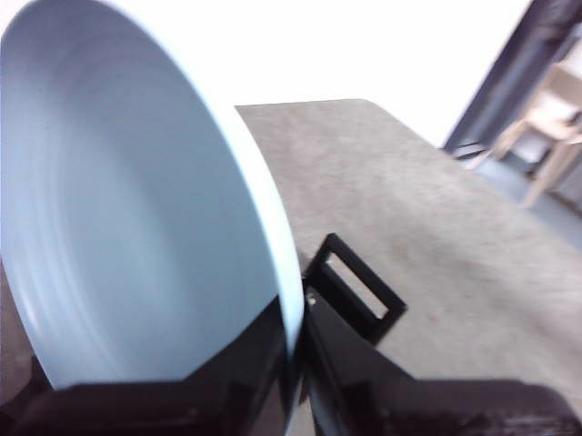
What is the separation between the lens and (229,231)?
14.5 centimetres

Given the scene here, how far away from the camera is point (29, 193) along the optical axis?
0.669 ft

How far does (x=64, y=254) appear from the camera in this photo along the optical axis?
211mm

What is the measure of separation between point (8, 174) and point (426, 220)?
2.053ft

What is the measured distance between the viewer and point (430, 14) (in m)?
1.001

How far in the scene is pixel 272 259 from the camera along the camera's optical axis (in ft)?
0.338

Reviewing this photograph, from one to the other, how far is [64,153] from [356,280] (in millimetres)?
407

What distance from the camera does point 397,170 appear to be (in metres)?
0.814

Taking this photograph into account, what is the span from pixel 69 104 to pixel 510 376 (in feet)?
1.769

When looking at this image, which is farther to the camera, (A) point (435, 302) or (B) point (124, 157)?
(A) point (435, 302)

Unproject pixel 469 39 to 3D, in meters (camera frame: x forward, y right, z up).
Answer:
(1.190, 0.491, 0.515)

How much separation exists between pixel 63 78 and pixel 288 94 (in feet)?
2.440

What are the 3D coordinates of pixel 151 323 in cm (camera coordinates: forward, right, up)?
(18.8, -6.7, -4.8)

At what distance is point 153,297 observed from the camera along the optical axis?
0.185 m

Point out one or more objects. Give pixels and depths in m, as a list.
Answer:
- blue plate (137, 228): 0.181 m

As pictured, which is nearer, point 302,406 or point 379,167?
point 302,406

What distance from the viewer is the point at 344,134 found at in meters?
0.856
